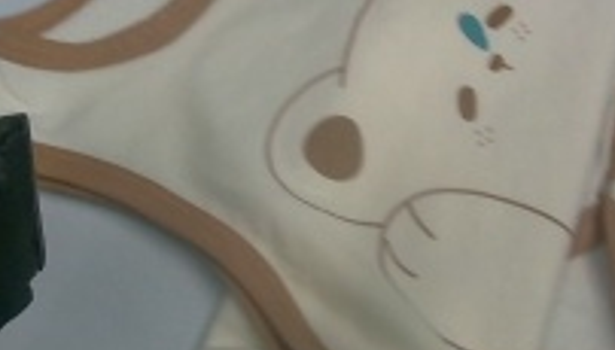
What's the depth of the spot at x=540, y=138 in this frame, in inches? Return JSON. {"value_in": 9.3}
So how far away from us is the spot at x=360, y=342 in this picture, in inches? Return JSON. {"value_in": 8.1}
whats closer to the camera the spot at x=77, y=281 or the spot at x=120, y=35
Return JSON. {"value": "spot at x=77, y=281"}
